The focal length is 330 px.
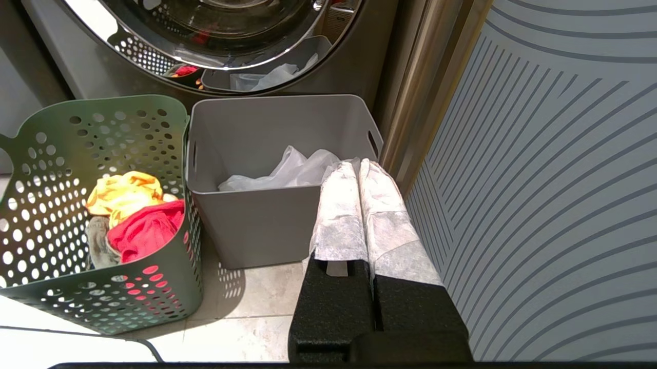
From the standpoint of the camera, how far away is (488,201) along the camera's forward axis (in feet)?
0.962

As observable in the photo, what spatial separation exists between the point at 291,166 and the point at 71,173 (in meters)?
0.449

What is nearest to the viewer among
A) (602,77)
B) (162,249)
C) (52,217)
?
(602,77)

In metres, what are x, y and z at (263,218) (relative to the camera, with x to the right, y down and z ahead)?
(-0.119, 0.064, 0.596)

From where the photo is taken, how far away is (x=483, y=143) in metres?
0.299

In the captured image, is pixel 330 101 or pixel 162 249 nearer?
pixel 162 249

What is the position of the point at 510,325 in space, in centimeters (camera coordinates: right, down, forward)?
(14.6, 11.5, 26.4)

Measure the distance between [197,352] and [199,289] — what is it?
0.379ft

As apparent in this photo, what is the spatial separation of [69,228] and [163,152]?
0.230m

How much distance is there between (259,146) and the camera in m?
0.783

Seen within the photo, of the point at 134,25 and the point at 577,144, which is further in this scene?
the point at 134,25

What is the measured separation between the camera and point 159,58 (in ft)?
2.094

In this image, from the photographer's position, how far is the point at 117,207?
0.676m

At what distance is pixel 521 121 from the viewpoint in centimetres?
25.3

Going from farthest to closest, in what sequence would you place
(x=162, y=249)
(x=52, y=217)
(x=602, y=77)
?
(x=52, y=217)
(x=162, y=249)
(x=602, y=77)

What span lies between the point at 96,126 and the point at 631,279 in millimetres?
807

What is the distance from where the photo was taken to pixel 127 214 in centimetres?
65.4

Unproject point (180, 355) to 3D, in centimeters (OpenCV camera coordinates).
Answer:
(-27.9, 32.5, 61.4)

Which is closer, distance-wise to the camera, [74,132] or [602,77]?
[602,77]

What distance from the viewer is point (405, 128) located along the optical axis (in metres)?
0.304

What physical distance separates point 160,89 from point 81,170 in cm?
23.4

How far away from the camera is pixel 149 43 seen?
0.600 metres
